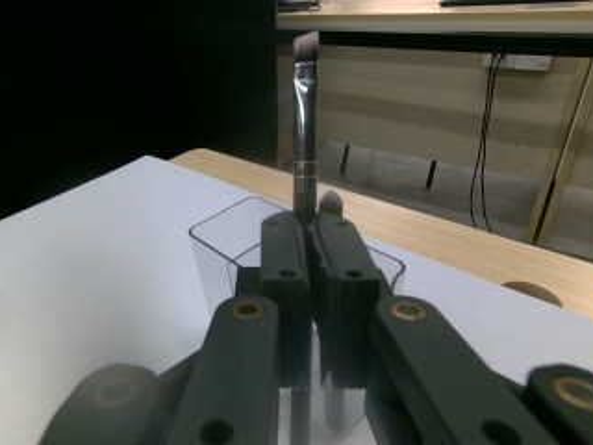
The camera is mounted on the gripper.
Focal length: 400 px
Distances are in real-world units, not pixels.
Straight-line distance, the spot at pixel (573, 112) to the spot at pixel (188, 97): 1.09 m.
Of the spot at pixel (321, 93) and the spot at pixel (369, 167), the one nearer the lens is the spot at pixel (321, 93).
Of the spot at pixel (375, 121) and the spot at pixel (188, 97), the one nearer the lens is the spot at pixel (188, 97).
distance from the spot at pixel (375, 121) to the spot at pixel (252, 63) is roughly 0.54 m
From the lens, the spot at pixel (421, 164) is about 2.02 m away.
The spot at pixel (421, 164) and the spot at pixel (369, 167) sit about 0.25 m from each other.
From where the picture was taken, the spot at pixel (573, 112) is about 1.19 m away.
